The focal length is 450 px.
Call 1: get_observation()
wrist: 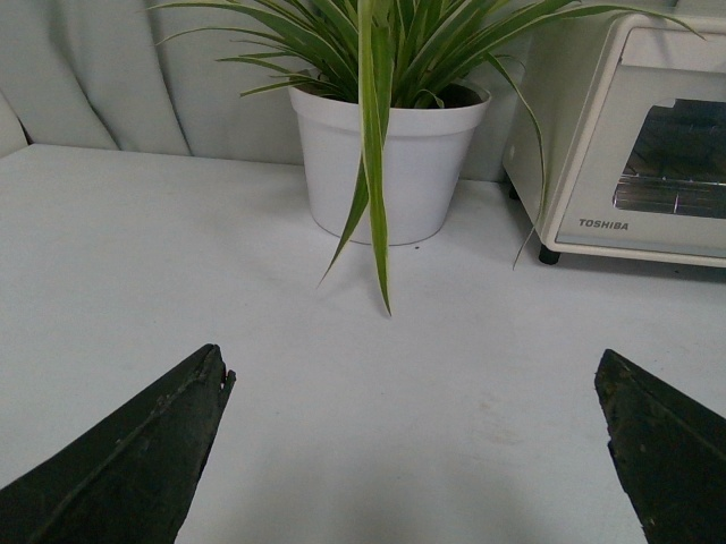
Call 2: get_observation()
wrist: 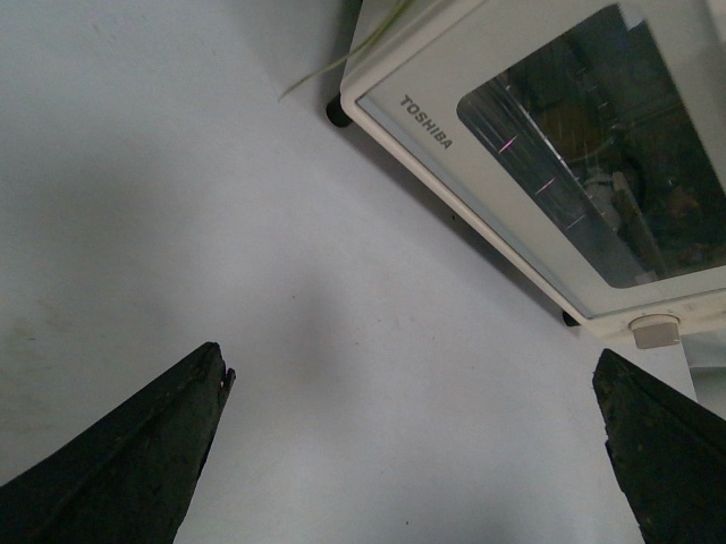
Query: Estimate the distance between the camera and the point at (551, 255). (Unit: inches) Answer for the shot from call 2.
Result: around 12.9 in
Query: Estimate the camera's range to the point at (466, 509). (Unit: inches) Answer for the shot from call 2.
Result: around 10.1 in
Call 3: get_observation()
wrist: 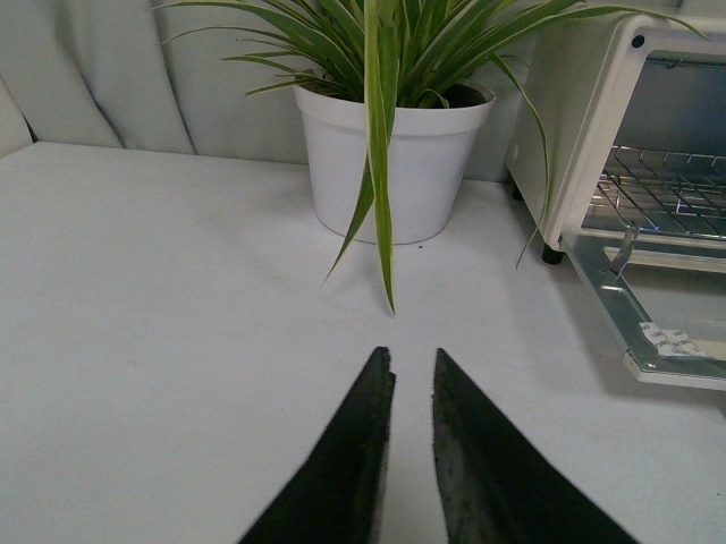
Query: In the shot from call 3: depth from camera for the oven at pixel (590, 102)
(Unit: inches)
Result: around 12.8 in
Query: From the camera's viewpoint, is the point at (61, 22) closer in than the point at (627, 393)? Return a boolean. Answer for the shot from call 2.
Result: false
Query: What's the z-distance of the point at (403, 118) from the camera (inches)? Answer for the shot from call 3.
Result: around 13.2 in
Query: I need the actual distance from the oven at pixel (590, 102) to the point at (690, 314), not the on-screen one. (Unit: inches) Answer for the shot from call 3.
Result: around 7.7 in
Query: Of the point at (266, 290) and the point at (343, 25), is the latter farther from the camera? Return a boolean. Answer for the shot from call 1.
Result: false
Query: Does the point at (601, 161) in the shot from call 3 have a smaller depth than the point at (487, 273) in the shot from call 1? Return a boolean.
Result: true
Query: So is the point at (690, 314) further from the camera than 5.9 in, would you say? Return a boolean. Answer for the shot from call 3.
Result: true
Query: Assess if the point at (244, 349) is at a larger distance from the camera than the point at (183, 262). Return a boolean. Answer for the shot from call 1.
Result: false
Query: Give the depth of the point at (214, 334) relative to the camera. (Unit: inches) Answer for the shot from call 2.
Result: around 7.0 in
